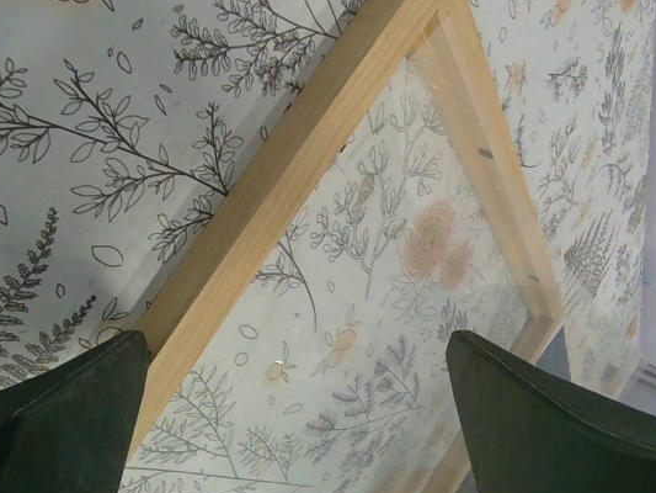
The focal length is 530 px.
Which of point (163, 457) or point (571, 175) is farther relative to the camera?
point (571, 175)

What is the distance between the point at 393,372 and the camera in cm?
28.9

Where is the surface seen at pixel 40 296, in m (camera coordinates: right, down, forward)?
(-0.075, 0.013, 0.133)

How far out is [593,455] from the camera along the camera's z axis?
7.6cm

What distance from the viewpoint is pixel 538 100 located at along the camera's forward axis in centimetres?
29.4

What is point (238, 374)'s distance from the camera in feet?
0.652

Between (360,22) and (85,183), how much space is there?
10.1 cm

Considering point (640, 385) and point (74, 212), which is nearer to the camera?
point (74, 212)

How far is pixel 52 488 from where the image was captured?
0.089 meters

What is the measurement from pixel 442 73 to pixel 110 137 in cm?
14.1

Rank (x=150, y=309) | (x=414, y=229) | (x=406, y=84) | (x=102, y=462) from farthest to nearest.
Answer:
(x=414, y=229), (x=406, y=84), (x=150, y=309), (x=102, y=462)

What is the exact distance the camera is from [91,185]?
133 millimetres

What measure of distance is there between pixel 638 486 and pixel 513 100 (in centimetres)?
24.0

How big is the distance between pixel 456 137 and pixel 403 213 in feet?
0.147

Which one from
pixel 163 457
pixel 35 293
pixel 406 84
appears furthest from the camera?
pixel 406 84

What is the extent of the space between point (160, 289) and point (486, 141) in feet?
0.555

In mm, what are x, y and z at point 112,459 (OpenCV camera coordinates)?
(-50, 49, 117)

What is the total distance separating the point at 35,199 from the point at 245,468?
150 mm

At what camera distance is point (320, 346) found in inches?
9.07

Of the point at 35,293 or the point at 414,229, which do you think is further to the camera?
the point at 414,229

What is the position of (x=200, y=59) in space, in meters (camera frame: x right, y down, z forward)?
(-0.035, -0.050, 0.143)

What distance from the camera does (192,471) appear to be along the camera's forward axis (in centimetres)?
19.9

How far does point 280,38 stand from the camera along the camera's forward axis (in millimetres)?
159
